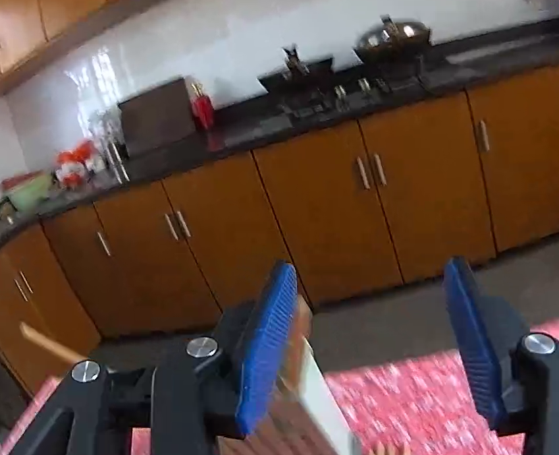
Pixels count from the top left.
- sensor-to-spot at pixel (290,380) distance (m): 0.27
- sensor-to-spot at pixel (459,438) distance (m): 0.32
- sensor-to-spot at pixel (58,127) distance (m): 2.18
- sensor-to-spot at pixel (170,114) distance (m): 1.94
